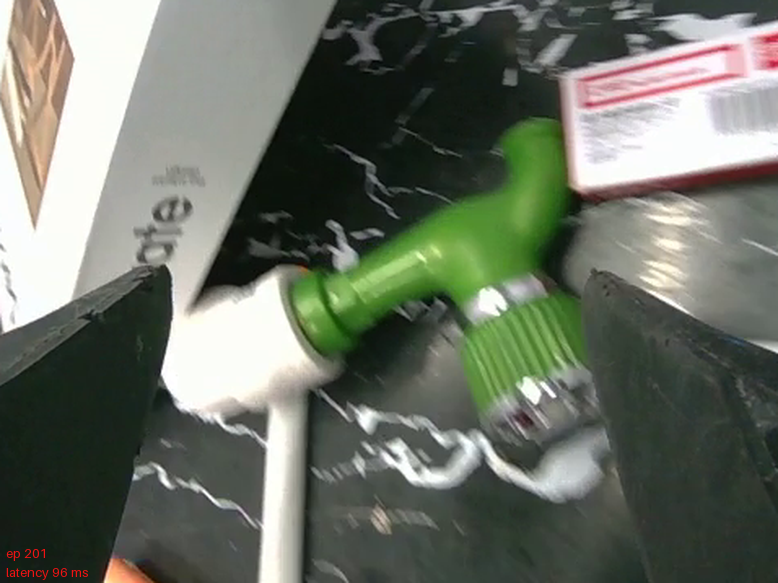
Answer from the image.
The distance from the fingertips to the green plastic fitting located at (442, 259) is 6 centimetres.
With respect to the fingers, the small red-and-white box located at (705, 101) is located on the right.
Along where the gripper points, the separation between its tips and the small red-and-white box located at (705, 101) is 6 centimetres.
